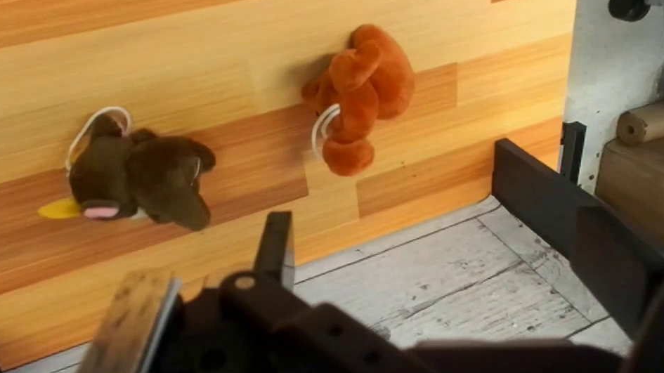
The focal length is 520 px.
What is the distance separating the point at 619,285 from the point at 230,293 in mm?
95

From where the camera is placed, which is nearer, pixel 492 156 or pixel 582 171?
pixel 492 156

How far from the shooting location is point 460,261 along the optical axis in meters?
0.319

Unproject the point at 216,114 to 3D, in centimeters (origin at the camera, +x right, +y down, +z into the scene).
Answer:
(-6.0, -3.8, 26.8)

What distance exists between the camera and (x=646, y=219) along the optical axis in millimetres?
1264

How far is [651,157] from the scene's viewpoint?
1.219 meters

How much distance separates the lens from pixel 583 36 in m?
1.104

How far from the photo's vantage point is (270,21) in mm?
255

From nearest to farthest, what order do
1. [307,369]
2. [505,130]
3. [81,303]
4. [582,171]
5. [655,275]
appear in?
1. [307,369]
2. [655,275]
3. [81,303]
4. [505,130]
5. [582,171]

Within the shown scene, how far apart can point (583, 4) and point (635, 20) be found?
0.408 feet

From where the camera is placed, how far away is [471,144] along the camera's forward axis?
1.110ft

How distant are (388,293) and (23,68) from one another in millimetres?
216

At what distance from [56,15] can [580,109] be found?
1.223 meters

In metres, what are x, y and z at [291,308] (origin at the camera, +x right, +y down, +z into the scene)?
(-0.008, 0.024, 0.102)

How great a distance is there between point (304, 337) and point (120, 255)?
0.226m

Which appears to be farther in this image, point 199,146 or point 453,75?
point 453,75

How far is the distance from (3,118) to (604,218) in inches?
9.61

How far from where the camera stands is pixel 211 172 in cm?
28.3

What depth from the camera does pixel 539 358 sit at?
0.089 m

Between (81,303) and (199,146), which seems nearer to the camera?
(199,146)

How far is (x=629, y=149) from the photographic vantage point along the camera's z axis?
126.8 centimetres

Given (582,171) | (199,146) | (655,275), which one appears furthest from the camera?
(582,171)

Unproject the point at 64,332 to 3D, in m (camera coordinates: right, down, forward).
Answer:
(-0.149, 0.081, 0.296)
